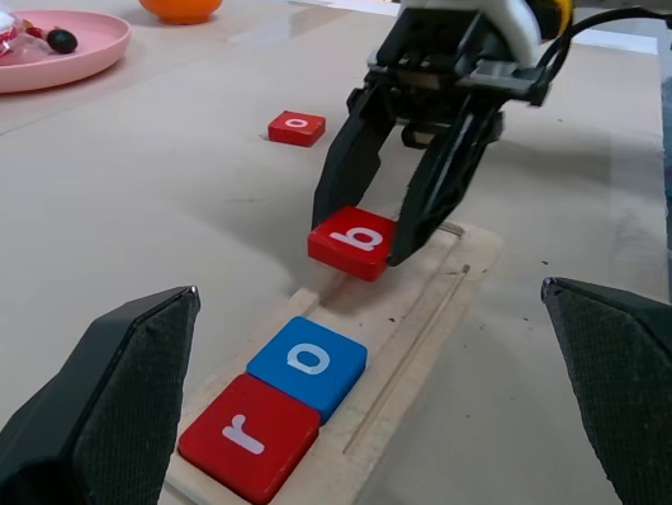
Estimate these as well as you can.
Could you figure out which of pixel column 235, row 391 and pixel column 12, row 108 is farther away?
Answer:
Pixel column 12, row 108
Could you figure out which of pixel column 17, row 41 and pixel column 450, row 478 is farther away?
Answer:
Pixel column 17, row 41
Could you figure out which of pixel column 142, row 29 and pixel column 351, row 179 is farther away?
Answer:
Pixel column 142, row 29
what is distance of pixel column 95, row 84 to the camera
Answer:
40.5 cm
